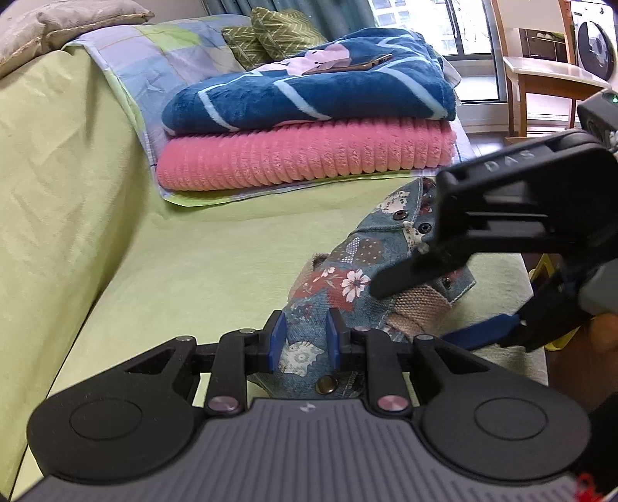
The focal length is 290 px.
Query: Relative to the camera, is pixel <516, 118> farther off than pixel <346, 404>? Write 1 for yes and 0 for no.
Result: 1
Query: distance camera pixel <160, 185>
Measure in inches. Roughly is fine. Digits only.
Result: 19
Query: How far is pixel <440, 229> from where the picture was taken, in inches? Roughly is fine. Digits only.
Result: 4
